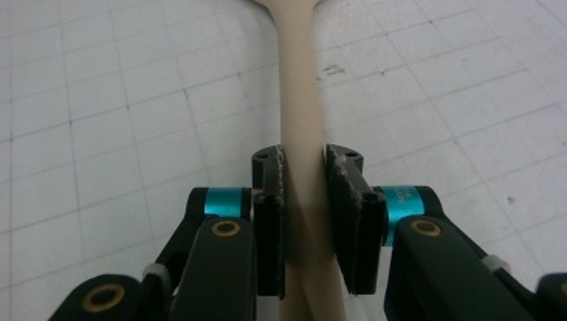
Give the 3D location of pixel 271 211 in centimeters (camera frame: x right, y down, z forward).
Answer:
(-0.3, 1.1, 7.2)

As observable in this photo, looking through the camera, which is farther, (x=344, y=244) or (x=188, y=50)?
(x=188, y=50)

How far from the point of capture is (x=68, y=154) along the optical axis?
0.129 meters

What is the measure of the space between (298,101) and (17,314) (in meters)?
0.115

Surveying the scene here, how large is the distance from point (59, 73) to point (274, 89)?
97 mm

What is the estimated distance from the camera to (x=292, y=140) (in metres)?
0.103

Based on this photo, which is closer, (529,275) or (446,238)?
(446,238)

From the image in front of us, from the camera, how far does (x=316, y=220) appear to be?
3.58 inches

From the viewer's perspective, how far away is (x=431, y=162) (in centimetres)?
13.1

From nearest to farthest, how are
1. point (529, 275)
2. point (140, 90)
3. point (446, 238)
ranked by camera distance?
1. point (446, 238)
2. point (529, 275)
3. point (140, 90)

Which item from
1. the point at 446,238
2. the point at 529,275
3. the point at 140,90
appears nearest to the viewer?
the point at 446,238

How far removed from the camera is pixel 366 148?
0.133m

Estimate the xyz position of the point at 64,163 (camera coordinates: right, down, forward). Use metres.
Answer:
(-0.085, 0.001, 0.127)

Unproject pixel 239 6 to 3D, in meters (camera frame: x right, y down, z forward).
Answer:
(-0.022, -0.076, 0.166)

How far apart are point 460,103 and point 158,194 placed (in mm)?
127

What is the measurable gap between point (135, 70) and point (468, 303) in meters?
0.148

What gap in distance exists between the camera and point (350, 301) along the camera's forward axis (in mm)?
102

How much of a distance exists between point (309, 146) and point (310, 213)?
21 millimetres

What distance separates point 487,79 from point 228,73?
112mm

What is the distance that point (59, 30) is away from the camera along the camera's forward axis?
0.517 ft

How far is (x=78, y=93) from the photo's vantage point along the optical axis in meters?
0.142

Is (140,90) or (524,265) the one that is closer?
(524,265)

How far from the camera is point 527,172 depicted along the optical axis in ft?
0.426
